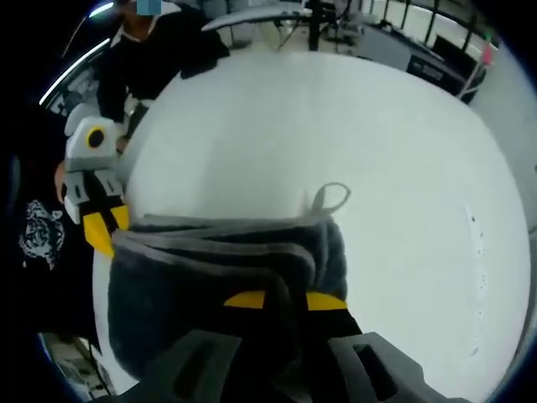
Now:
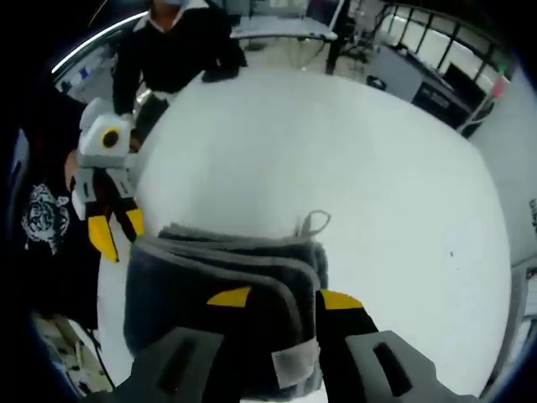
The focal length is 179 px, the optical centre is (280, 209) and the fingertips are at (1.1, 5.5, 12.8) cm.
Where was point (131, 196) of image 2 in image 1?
[117, 194]
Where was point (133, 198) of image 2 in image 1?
[120, 196]
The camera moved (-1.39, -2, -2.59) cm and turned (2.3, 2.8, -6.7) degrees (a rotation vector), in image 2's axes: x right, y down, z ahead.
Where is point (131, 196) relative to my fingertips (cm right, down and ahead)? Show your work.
In image 1: (117, 194)
Lens distortion: too large to triangulate
Depth ≈ 15.1 cm
Right of the camera ≈ -17.2 cm
Down from the camera ≈ -1.5 cm
Offset = (right, down, depth) − fingertips = (-17.2, -1.5, 15.1) − (1.1, 5.5, 12.8) = (-18.3, -7.0, 2.3) cm
Between the fingers? no
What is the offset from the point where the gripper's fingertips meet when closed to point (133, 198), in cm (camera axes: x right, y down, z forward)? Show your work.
In image 1: (120, 196)
Lens distortion: too large to triangulate
Depth ≈ 15.3 cm
Right of the camera ≈ -16.9 cm
Down from the camera ≈ -1.3 cm
Offset = (right, down, depth) − fingertips = (-16.9, -1.3, 15.3) − (1.1, 5.5, 12.8) = (-18.0, -6.8, 2.5) cm
Between the fingers? no
